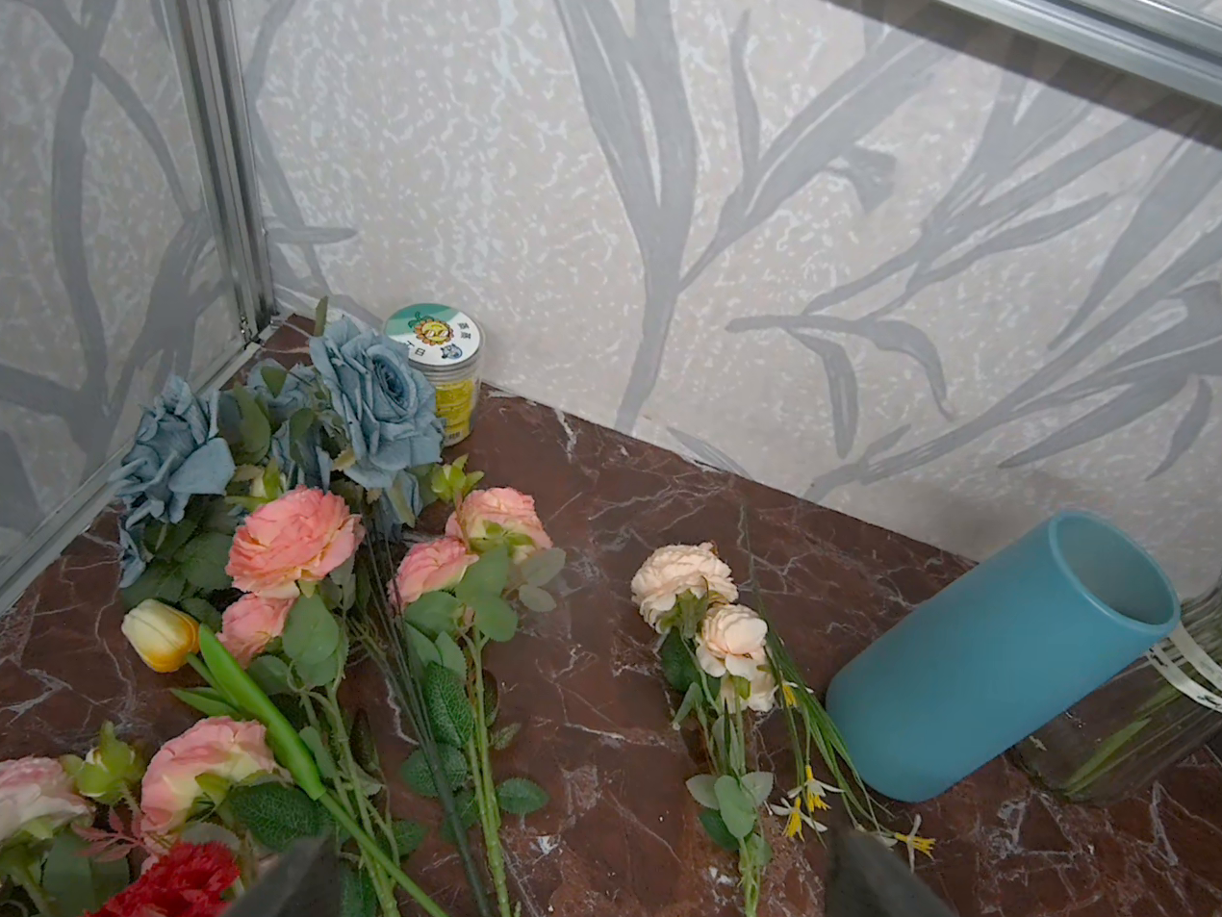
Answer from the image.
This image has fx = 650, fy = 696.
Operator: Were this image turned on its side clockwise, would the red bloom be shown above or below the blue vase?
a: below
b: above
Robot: b: above
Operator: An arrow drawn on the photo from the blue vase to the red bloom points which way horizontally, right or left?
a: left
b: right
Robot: a: left
